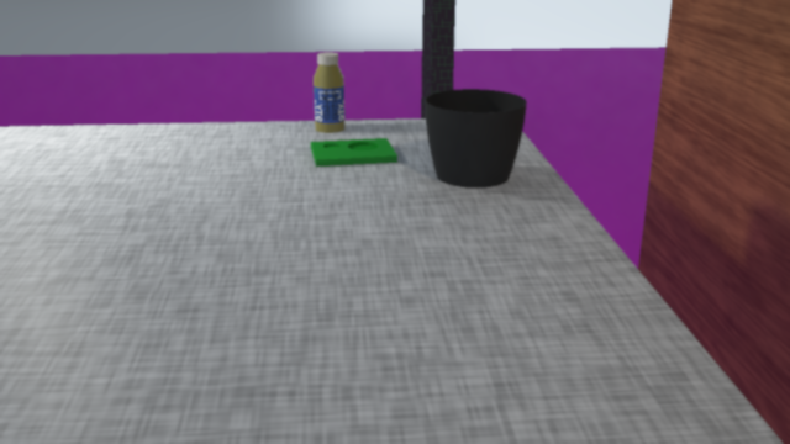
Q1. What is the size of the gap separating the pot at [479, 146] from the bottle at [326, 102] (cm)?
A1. 21.3 centimeters

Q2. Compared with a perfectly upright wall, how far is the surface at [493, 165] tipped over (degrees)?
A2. 13°

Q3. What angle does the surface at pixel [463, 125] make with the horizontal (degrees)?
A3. 86°

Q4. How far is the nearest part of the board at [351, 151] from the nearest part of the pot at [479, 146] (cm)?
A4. 6.0 centimeters

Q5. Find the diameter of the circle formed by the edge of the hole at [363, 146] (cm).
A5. 4.3 centimeters

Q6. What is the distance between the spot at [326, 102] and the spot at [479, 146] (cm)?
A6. 32.8 centimeters

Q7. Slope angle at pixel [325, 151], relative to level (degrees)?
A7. 3°

